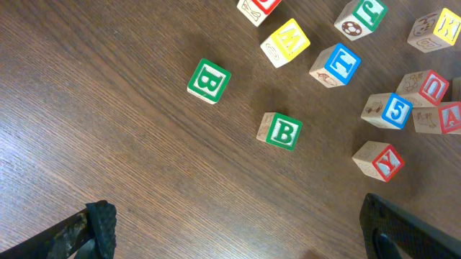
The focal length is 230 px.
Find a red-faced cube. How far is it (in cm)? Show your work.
Position in the image: (378, 160)
Edge pixels: (365, 174), (392, 146)
Apparent size = sqrt((392 - 365)**2 + (174 - 146)**2) = 39 px
Physical size ~ 4.3 cm
Distance = focal length * physical size / apparent size = 230 * 4.3 / 39 = 25.4 cm
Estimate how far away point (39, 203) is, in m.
0.214
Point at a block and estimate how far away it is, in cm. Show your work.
Position in the image: (287, 42)
Edge pixels: (268, 57), (302, 30)
Apparent size = sqrt((302 - 268)**2 + (57 - 30)**2) = 43 px
Physical size ~ 4.0 cm
Distance = focal length * physical size / apparent size = 230 * 4.0 / 43 = 21.4 cm
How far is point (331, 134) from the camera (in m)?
0.262
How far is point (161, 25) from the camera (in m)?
0.224
